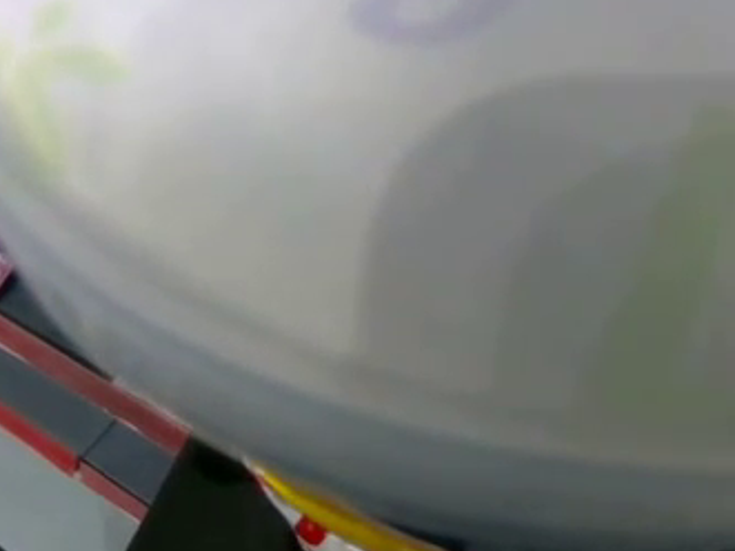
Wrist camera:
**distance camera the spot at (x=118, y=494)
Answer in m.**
Measured from the camera, the spot at (x=118, y=494) is 1.204 metres away.

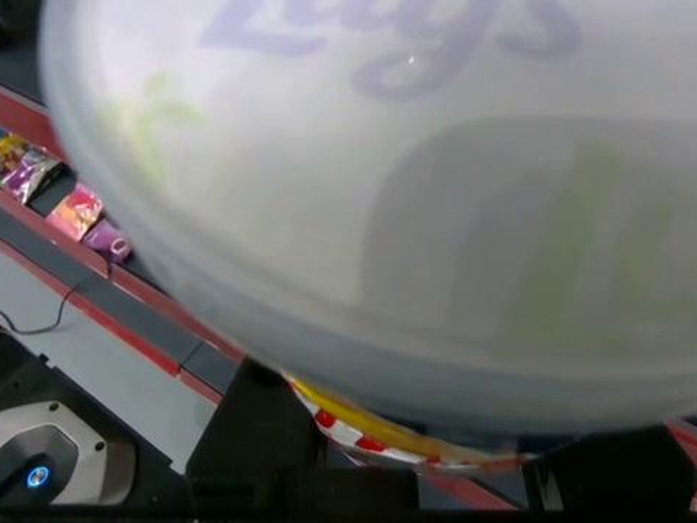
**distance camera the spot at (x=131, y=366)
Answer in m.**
Measured from the camera, the spot at (x=131, y=366) is 1.326 metres away.

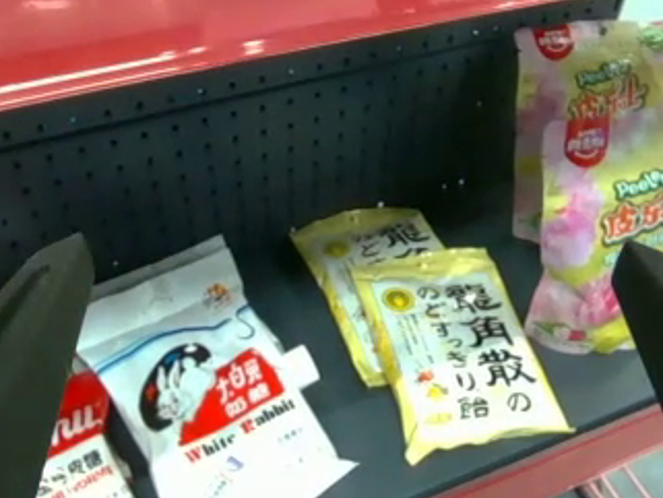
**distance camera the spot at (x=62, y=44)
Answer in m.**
Measured from the camera, the spot at (x=62, y=44) is 0.152 metres away.

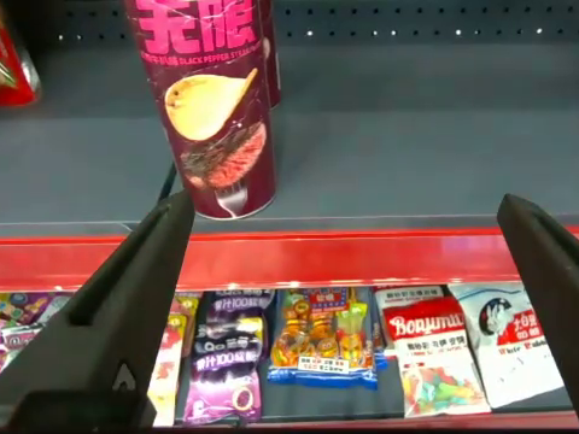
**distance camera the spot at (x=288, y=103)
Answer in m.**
Measured from the camera, the spot at (x=288, y=103) is 0.379 metres away.

